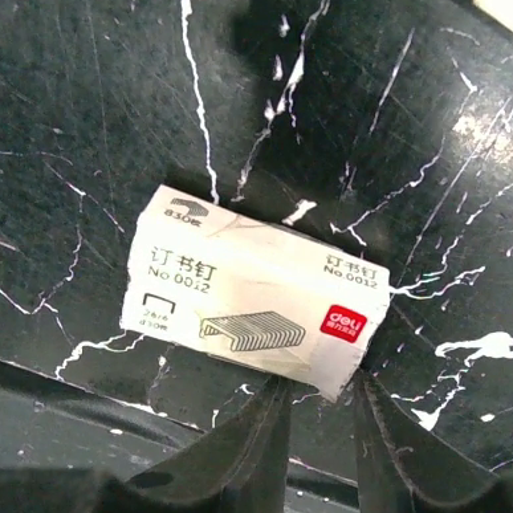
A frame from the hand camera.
Q1. will need to grip the white box located at (227, 285), how wide is it
Measure in metres.
A1. About 0.032 m, judging by the image.

Q2. Camera-to-white box located at (227, 285) range? Measure in metres.
A2. About 0.108 m from the camera.

Q3. Can u tell how long the white box located at (227, 285) is
Measure in metres.
A3. Around 0.053 m long.

